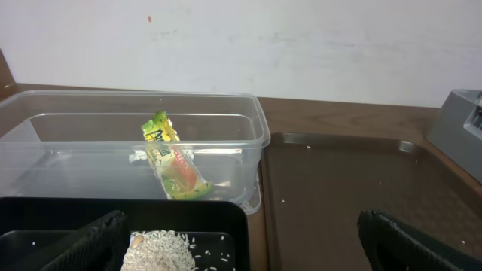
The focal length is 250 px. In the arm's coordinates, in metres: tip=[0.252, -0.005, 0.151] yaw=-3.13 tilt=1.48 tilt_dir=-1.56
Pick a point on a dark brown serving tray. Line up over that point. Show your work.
Dark brown serving tray: pixel (335, 175)
Going straight down, the gripper lands: below the picture
Error right in the picture ≈ 0.154 m
Error up in the picture ≈ 0.221 m
Picture right, in the arm's axes = (cos(yaw), sin(yaw)) = (cos(-3.13), sin(-3.13)) = (-1.000, -0.012)
Picture up, in the arm's axes = (-sin(yaw), cos(yaw)) = (0.012, -1.000)
Move = error right × picture right + error up × picture up = 0.154 × (-1.000, -0.012) + 0.221 × (0.012, -1.000) = (-0.151, -0.223) m
New position = tip + move = (0.252, -0.005) + (-0.151, -0.223) = (0.101, -0.228) m
Distance to move = √((-0.151)² + (-0.223)²) = 0.269 m
Lined up to begin with (within 0.02 m)? 0.269 ≥ 0.02, so no
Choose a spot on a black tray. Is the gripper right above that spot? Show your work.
Black tray: pixel (39, 219)
Going straight down, the gripper lands: below the picture
Error right in the picture ≈ -0.204 m
Error up in the picture ≈ 0.107 m
Picture right, in the arm's axes = (cos(yaw), sin(yaw)) = (cos(-3.13), sin(-3.13)) = (-1.000, -0.012)
Picture up, in the arm's axes = (-sin(yaw), cos(yaw)) = (0.012, -1.000)
Move = error right × picture right + error up × picture up = -0.204 × (-1.000, -0.012) + 0.107 × (0.012, -1.000) = (0.205, -0.105) m
New position = tip + move = (0.252, -0.005) + (0.205, -0.105) = (0.457, -0.110) m
Distance to move = √(0.205² + (-0.105)²) = 0.230 m
Lined up (within 0.02 m)? 0.230 ≥ 0.02, so no
